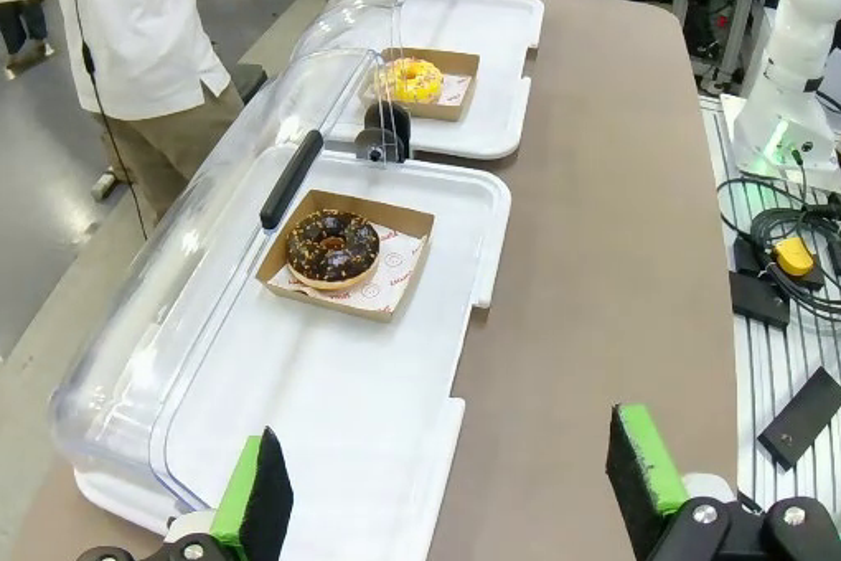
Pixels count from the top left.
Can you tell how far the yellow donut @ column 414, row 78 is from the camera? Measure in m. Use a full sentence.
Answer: Along the camera's viewing axis, the yellow donut @ column 414, row 78 is 0.779m out.
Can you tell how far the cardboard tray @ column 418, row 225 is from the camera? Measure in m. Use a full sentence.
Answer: Along the camera's viewing axis, the cardboard tray @ column 418, row 225 is 0.608m out.
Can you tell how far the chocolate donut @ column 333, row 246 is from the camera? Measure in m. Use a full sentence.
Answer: Along the camera's viewing axis, the chocolate donut @ column 333, row 246 is 0.578m out.
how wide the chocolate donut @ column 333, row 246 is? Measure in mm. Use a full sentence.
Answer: The estimated width of the chocolate donut @ column 333, row 246 is 88mm.
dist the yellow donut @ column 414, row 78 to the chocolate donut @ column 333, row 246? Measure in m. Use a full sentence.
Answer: The distance separating the yellow donut @ column 414, row 78 and the chocolate donut @ column 333, row 246 is roughly 0.319m.
